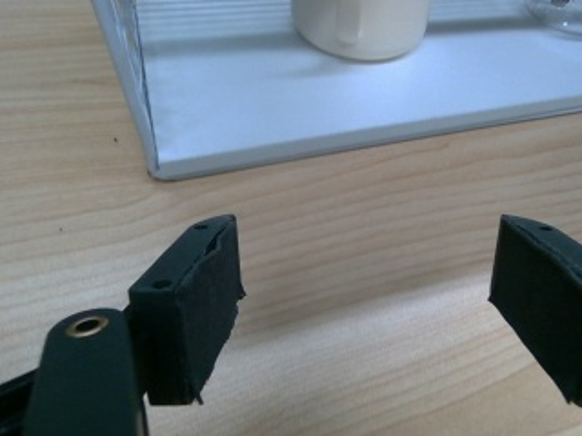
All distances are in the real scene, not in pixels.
Q: Find the distance between pixel [113, 322] and pixel [306, 395]. No need to be exact.
A: 87 mm
Q: Tell me the distance between the camera and pixel [573, 144]. No need to be exact.
A: 220 mm
Q: does pixel [170, 39] exceed 300 mm in distance from the camera
True or false?
A: false
Q: Which of these two is further from the camera: pixel [190, 249], pixel [386, 226]?
A: pixel [386, 226]
Q: the depth at pixel [113, 322]? No need to be exact.
A: 68 mm
Q: From the camera, how far is pixel [306, 395]? No need to be exact.
A: 135 mm
Q: Can you tell how far pixel [473, 117] is from the camera? No need to be exact.
A: 211 mm
